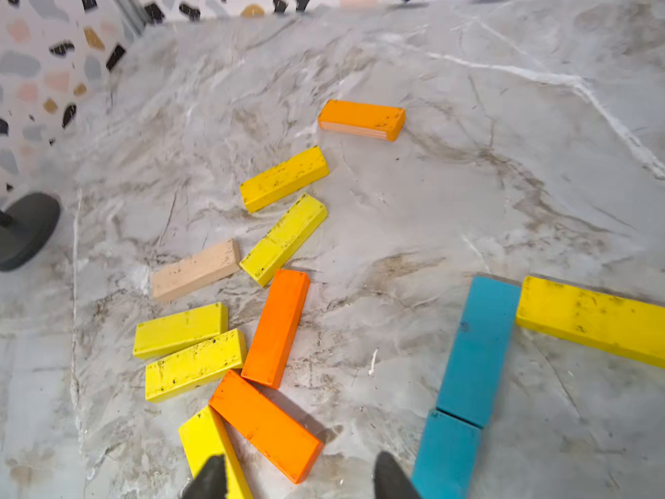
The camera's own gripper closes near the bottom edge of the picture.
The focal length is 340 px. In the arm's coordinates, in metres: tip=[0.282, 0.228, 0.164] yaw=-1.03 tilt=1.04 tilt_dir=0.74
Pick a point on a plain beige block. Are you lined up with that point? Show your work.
Plain beige block: at (196, 268)
Where the gripper would land if lowered vertically: (378, 486)
Gap right in the image ≈ -0.152 m
Gap up in the image ≈ 0.169 m
Image right, in the arm's axes = (cos(yaw), sin(yaw)) = (cos(-1.03), sin(-1.03)) = (0.515, -0.857)
Image up, in the arm's axes = (-sin(yaw), cos(yaw)) = (0.857, 0.515)
Move = gap right · image right + gap up · image up = -0.152 · (0.515, -0.857) + 0.169 · (0.857, 0.515) = (0.067, 0.217) m
Target = tip + move = (0.282, 0.228) + (0.067, 0.217) = (0.349, 0.445) m
Length of the move = √(0.067² + 0.217²) = 0.227 m
Lined up (within 0.02 m)? 0.227 ≥ 0.02, so no
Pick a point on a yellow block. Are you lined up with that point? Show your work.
Yellow block: at (614, 325)
Where the gripper would land if lowered vertically: (378, 486)
Gap right in the image ≈ 0.147 m
Gap up in the image ≈ 0.075 m
Image right, in the arm's axes = (cos(yaw), sin(yaw)) = (cos(-1.03), sin(-1.03)) = (0.515, -0.857)
Image up, in the arm's axes = (-sin(yaw), cos(yaw)) = (0.857, 0.515)
Move = gap right · image right + gap up · image up = 0.147 · (0.515, -0.857) + 0.075 · (0.857, 0.515) = (0.140, -0.087) m
Target = tip + move = (0.282, 0.228) + (0.140, -0.087) = (0.422, 0.141) m
Length of the move = √(0.140² + (-0.087)²) = 0.165 m
Lined up (within 0.02 m)? 0.165 ≥ 0.02, so no
